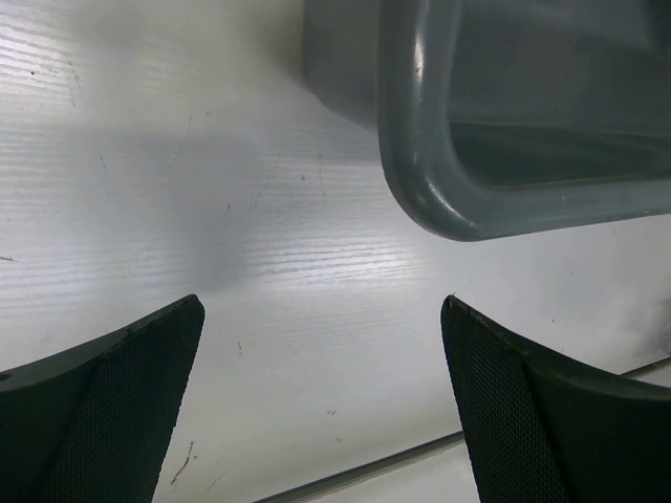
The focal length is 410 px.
From this vantage point, how far off is pixel x=555, y=182? Tell me briefly.

Looks like 15.6 centimeters.

Is pixel x=503, y=215 more in the foreground than pixel x=199, y=478? Write 1 for yes and 0 for no.

1

At what distance from the camera does pixel x=341, y=326 appear? Answer in a sentence.

It's 32.4 centimeters away.

How far are pixel x=555, y=182 and pixel x=341, y=326 from each other? Tell me briefly.

Estimated: 20.4 centimeters.

